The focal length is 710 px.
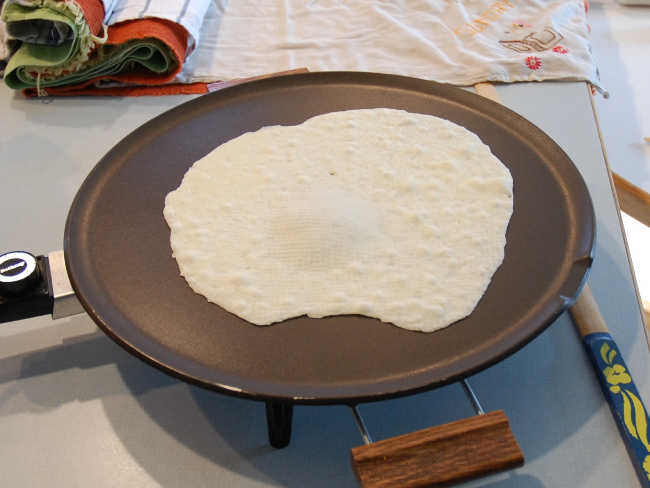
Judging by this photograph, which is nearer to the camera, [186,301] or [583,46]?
[186,301]

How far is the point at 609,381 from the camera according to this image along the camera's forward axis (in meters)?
0.73

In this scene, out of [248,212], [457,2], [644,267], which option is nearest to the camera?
[248,212]

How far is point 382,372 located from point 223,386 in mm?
141

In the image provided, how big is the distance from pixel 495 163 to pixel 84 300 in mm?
485

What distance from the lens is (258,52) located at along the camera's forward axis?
127cm

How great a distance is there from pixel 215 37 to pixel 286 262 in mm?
700

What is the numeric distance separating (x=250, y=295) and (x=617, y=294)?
444 millimetres

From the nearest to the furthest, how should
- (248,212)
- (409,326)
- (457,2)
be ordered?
(409,326)
(248,212)
(457,2)

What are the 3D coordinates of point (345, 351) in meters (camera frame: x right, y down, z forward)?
(0.02, 0.10, 0.66)

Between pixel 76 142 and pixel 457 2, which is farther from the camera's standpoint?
pixel 457 2

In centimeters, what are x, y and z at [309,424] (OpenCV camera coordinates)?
(-2, 19, 73)

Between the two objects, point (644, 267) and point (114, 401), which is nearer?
point (114, 401)

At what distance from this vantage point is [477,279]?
2.34 ft

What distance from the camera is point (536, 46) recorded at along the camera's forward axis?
1221mm

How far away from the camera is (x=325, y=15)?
1.33 meters

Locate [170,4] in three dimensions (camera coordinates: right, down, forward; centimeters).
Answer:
(-26, -40, 120)

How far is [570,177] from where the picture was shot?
81cm

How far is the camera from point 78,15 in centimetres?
109

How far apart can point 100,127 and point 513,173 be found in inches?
26.1

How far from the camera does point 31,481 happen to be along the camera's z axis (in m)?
0.69

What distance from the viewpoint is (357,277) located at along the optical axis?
0.72 m

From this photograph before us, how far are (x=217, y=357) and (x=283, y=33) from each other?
0.81 m
